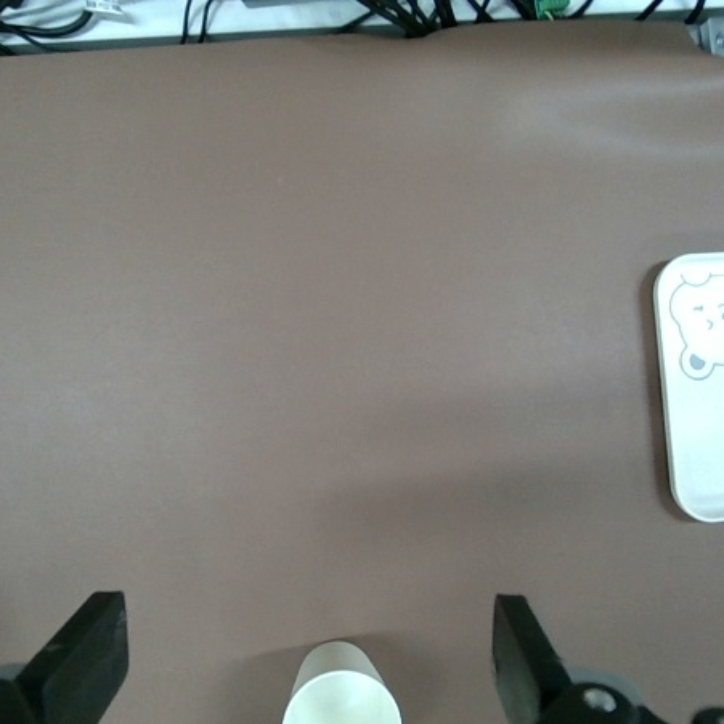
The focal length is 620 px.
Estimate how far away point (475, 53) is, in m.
0.510
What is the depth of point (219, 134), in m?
0.484
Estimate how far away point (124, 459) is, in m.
0.468
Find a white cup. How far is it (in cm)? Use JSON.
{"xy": [341, 721], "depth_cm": 40.2}
